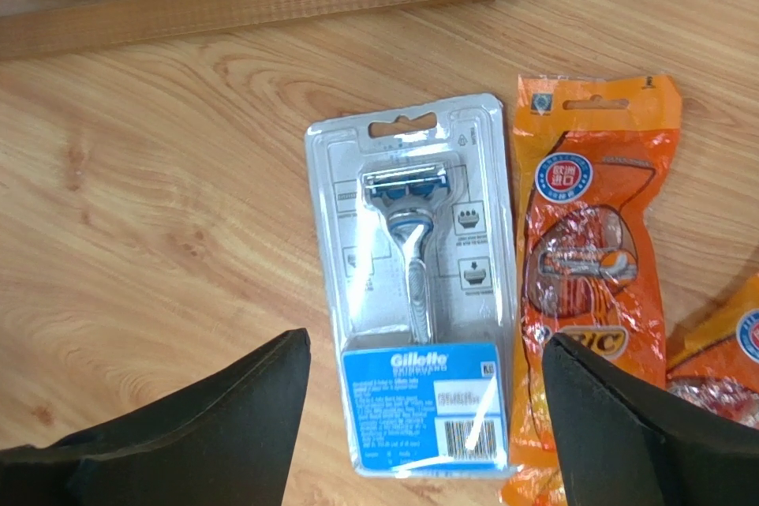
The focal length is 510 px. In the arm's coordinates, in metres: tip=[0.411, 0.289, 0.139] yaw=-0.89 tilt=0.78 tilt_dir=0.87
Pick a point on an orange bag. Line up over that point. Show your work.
Orange bag: pixel (584, 260)
Where the gripper would land: (468, 289)
Offset right in the image: about 0.055 m
Offset up in the image: about 0.017 m
Image right, in the arm's axes = (cos(yaw), sin(yaw)) = (cos(-0.89), sin(-0.89)) = (0.629, -0.777)
Image up, in the arm's axes = (-sin(yaw), cos(yaw)) = (0.777, 0.629)
Move = offset right * image right + offset up * image up = 0.055 * (0.629, -0.777) + 0.017 * (0.777, 0.629) = (0.048, -0.032) m
Goal = tip + move = (0.411, 0.289) + (0.048, -0.032) = (0.459, 0.257) m
Length of the move = sqrt(0.048^2 + (-0.032)^2) = 0.058 m
Lined up before the move (within 0.02 m)? 0.058 >= 0.02, so no
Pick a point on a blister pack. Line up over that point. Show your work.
Blister pack: pixel (418, 296)
Where the gripper would land: (468, 289)
Offset right in the image: about -0.026 m
Offset up in the image: about -0.003 m
Image right, in the arm's axes = (cos(yaw), sin(yaw)) = (cos(-0.89), sin(-0.89)) = (0.629, -0.777)
Image up, in the arm's axes = (-sin(yaw), cos(yaw)) = (0.777, 0.629)
Move = offset right * image right + offset up * image up = -0.026 * (0.629, -0.777) + (-0.003) * (0.777, 0.629) = (-0.019, 0.018) m
Goal = tip + move = (0.411, 0.289) + (-0.019, 0.018) = (0.392, 0.307) m
Length of the move = sqrt((-0.019)^2 + 0.018^2) = 0.026 m
Lined up before the move (within 0.02 m)? 0.026 >= 0.02, so no
